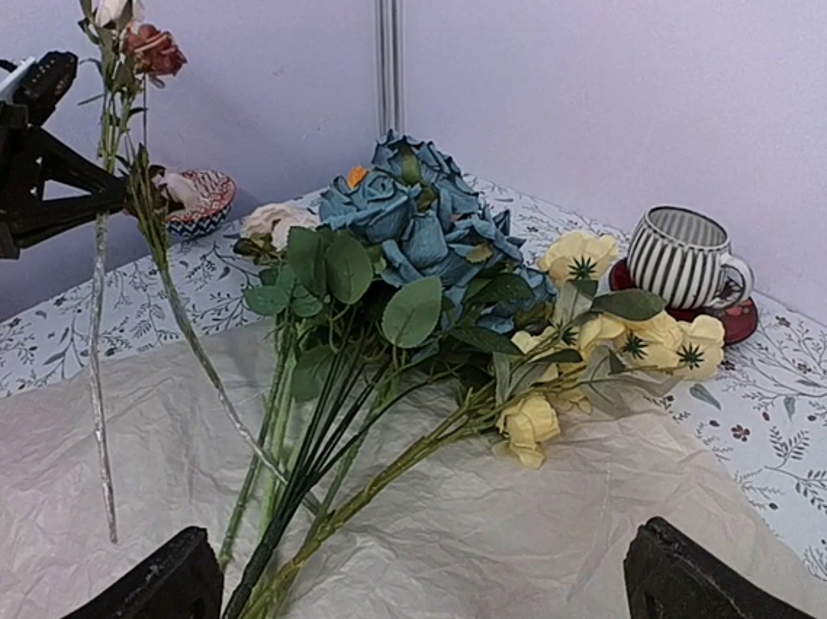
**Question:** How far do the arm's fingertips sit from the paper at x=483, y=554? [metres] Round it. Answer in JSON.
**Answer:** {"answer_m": 0.18}

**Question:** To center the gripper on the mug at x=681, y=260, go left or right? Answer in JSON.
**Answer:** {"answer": "right"}

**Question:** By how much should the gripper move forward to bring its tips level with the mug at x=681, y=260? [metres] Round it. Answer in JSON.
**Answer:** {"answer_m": 0.30}

